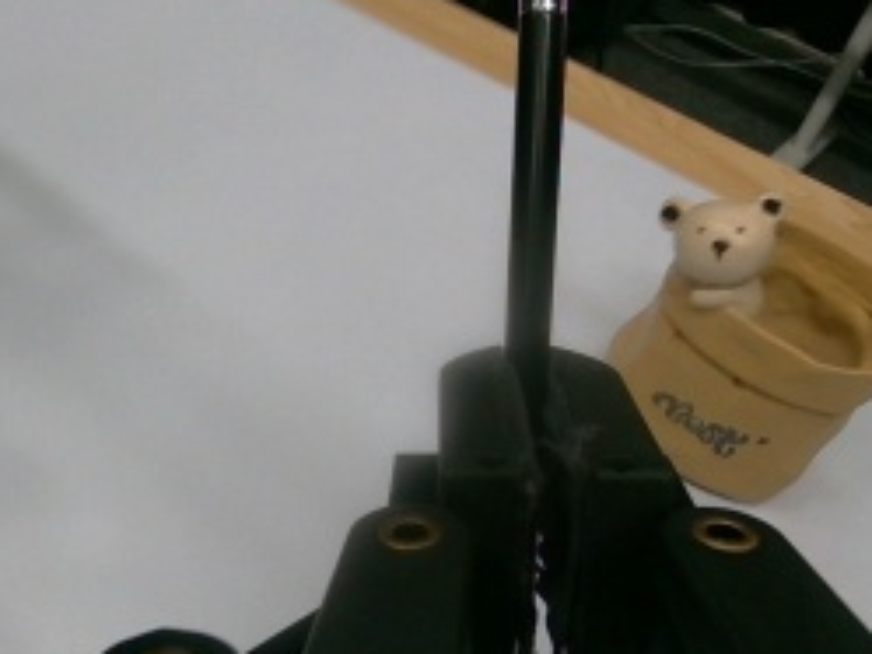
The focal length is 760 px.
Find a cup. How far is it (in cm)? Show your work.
Position in the image: (775, 389)
Edge pixels: (672, 264), (838, 424)
Apparent span = √((838 - 672)² + (424 - 264)²) = 231 px
Actual span ≈ 7.2 cm
Depth = focal length · actual span / apparent span = 760 · 7.2 / 231 = 23.7 cm
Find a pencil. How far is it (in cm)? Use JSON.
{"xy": [537, 173], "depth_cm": 9.7}
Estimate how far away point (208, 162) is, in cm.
35.7
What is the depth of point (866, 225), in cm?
44.0
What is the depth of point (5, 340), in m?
0.277
